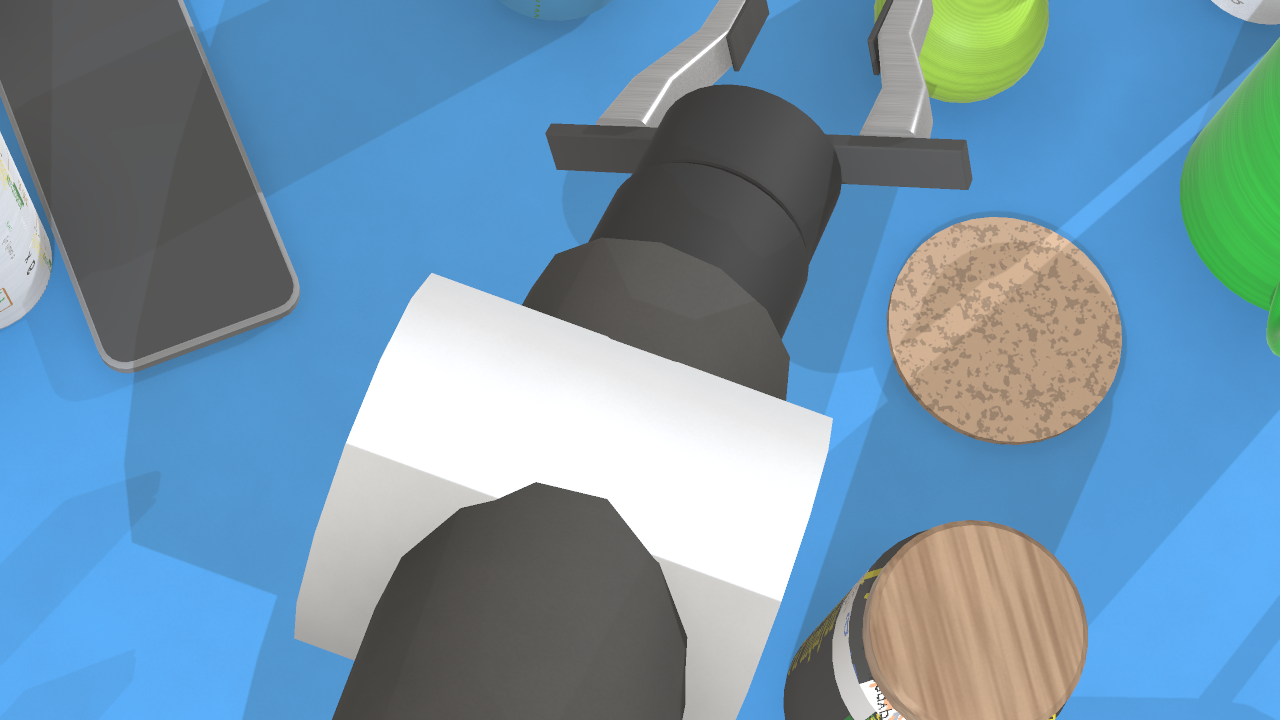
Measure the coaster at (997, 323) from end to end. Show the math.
Physical span ≈ 8.7 cm
Edge pixels: (920, 246), (1087, 414)
Apparent span = √((1087 − 920)² + (414 − 246)²) = 237 px
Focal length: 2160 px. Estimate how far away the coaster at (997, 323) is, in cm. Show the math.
Depth = focal length × physical span ÷ apparent span = 2160 × 8.7 ÷ 237 = 79.3 cm
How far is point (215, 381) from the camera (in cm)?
76.3
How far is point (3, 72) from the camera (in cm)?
78.3
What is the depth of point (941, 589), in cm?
61.3
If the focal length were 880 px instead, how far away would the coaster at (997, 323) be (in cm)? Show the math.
Depth = focal length × physical span ÷ apparent span = 880 × 8.7 ÷ 237 = 32.3 cm
